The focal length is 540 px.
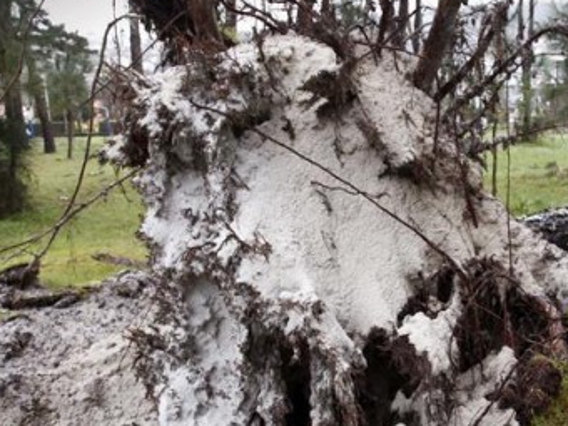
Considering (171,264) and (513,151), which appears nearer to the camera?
(171,264)

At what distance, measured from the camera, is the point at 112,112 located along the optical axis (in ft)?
10.2

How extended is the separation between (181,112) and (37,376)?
5.01 feet

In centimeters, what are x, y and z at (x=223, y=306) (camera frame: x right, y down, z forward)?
(-23, 36, 213)

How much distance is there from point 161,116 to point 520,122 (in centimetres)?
1149

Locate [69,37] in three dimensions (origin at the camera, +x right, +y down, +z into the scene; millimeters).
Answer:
(-6070, -5068, 16450)

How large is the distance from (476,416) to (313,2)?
2.65 metres

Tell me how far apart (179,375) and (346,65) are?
1463 mm

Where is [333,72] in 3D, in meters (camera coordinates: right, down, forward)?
(0.23, -0.63, 2.40)

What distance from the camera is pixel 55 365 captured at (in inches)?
116

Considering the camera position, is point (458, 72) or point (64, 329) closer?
point (458, 72)

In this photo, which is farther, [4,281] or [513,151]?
[513,151]

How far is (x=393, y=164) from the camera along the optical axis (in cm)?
234

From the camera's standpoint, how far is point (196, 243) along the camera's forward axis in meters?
2.18

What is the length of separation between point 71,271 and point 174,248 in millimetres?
2333

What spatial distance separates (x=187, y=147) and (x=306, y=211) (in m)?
0.59

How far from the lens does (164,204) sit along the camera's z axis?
242 cm

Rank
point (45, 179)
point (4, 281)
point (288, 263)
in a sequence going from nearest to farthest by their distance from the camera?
point (288, 263), point (4, 281), point (45, 179)

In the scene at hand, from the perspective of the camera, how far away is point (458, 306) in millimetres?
1971

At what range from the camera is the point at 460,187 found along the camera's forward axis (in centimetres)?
250

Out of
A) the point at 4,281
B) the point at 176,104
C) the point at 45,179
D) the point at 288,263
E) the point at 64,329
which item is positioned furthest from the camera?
the point at 45,179

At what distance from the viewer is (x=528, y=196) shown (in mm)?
7414

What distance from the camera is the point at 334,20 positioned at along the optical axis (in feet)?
8.66
